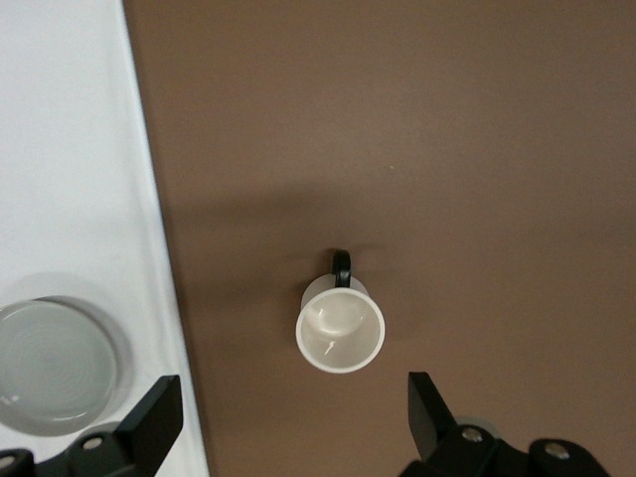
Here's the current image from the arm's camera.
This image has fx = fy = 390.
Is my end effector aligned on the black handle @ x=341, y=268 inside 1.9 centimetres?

No

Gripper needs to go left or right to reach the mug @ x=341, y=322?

Right

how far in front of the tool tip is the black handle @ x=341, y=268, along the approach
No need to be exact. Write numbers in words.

Twenty-eight centimetres

